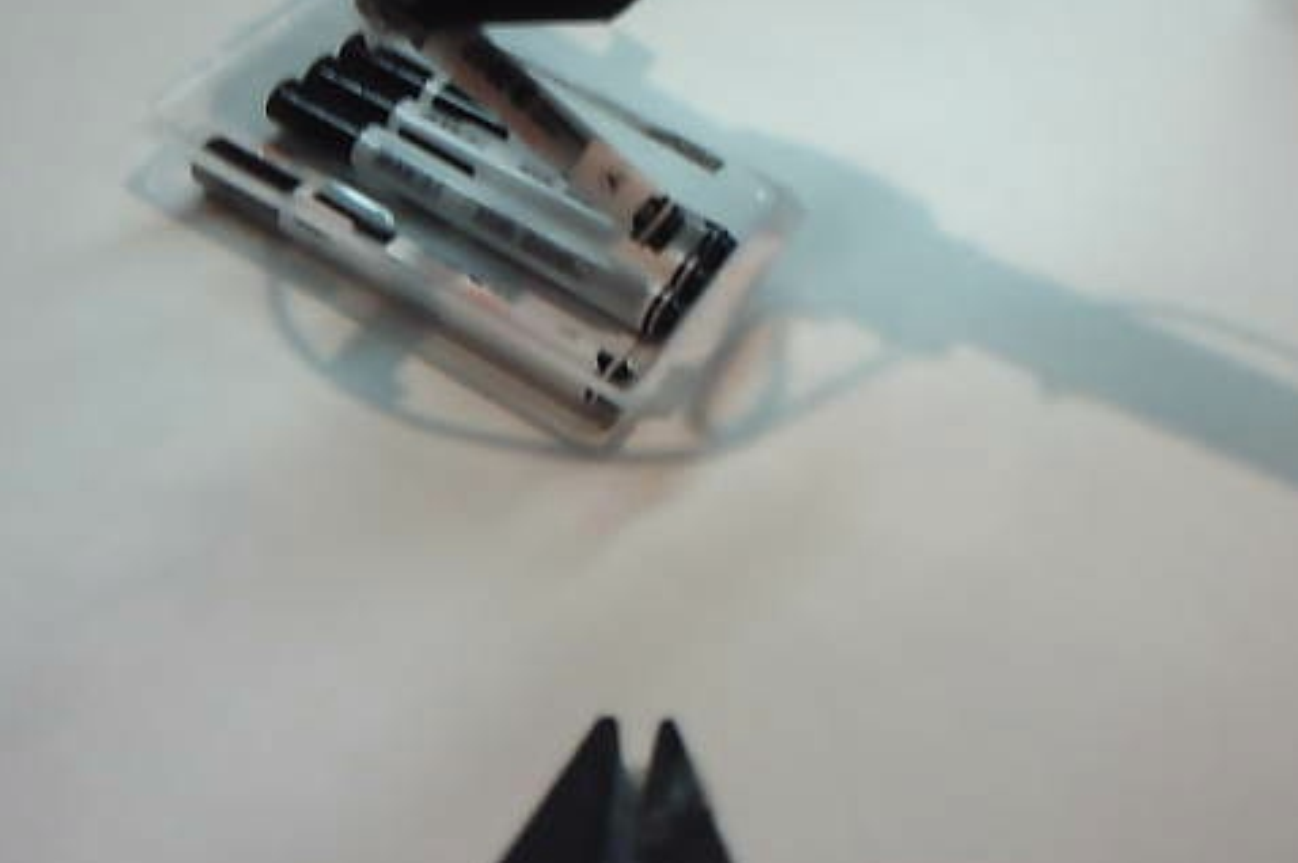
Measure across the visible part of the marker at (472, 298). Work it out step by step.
True size ~ 14.1 cm
Edges: (206, 142), (623, 387)
Size in pixels = sqrt((623 - 206)**2 + (387 - 142)**2) = 484 px
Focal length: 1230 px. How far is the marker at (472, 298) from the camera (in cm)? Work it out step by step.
Distance = focal length * true size / size in pixels = 1230 * 14.1 / 484 = 35.8 cm
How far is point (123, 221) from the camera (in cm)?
35.5
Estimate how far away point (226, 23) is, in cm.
41.6
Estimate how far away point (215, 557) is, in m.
0.298
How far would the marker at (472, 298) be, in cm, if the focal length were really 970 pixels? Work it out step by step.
Distance = focal length * true size / size in pixels = 970 * 14.1 / 484 = 28.3 cm
